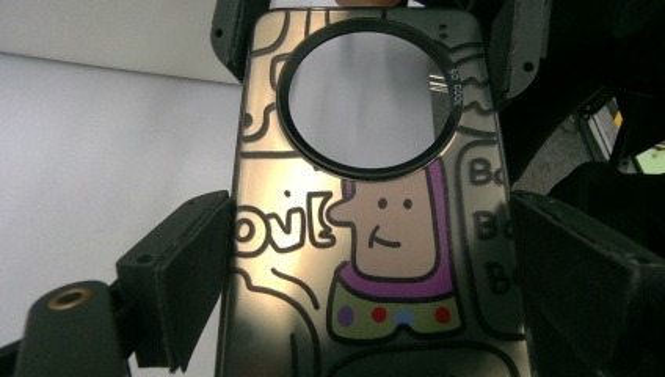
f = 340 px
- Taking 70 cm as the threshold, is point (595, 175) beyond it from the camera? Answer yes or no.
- no
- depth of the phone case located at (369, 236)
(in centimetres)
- 8.4 cm
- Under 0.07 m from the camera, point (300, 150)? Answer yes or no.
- no
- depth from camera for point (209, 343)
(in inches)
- 6.7 in
